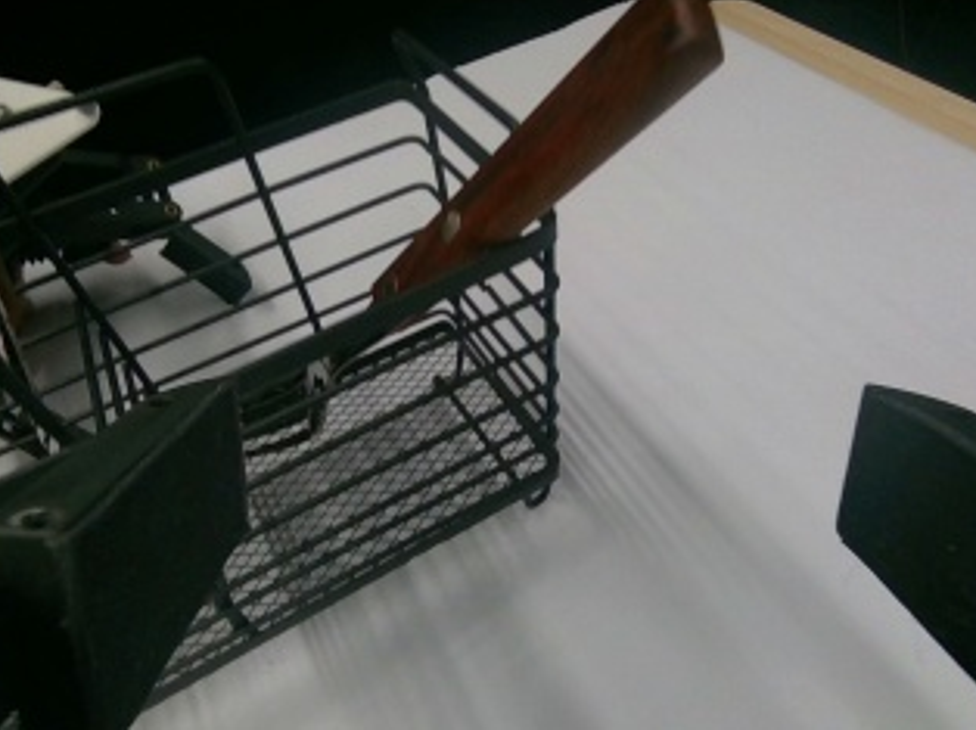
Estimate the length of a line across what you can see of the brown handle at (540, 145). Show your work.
Physical size ≈ 1.5 cm
Opposite edges: (520, 125), (577, 182)
Size in pixels = √((577 − 520)² + (182 − 125)²) = 81 px
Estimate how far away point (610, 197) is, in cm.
34.7
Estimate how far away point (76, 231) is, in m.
0.269
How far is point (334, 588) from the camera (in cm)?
19.7
